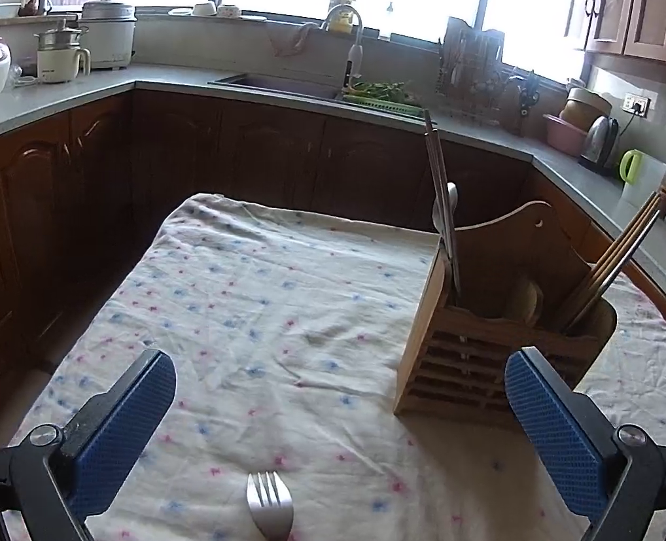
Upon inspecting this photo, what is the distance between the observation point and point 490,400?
0.300 metres

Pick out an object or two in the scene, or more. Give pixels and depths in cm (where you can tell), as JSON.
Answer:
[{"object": "wooden utensil holder", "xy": [487, 349], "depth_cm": 27.5}, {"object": "sink", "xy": [278, 84]}, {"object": "spoon", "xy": [448, 205], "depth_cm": 27.4}, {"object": "metal fork", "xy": [278, 532], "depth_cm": 21.0}, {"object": "kettle", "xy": [598, 139], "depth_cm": 121.6}, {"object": "cloth-covered table", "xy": [252, 303], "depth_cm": 41.2}]

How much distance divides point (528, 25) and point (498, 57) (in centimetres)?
51.2

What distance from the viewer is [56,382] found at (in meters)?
0.267

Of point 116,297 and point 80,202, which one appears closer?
point 116,297

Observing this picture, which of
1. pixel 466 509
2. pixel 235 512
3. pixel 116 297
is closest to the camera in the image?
pixel 235 512

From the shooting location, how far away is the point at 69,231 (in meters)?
1.065

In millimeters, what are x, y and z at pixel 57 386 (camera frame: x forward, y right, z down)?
(265, -223, 100)

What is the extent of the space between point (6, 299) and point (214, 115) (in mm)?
880

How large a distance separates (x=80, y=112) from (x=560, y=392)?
1.285 metres

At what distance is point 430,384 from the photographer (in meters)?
0.301

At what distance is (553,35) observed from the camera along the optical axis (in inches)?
59.41

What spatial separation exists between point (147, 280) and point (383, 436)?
0.288 meters

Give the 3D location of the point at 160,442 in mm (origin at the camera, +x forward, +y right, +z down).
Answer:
(255, -123, 126)

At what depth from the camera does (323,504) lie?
0.243 meters

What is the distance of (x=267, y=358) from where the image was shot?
350mm

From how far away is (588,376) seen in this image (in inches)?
15.36

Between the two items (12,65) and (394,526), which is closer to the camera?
(394,526)
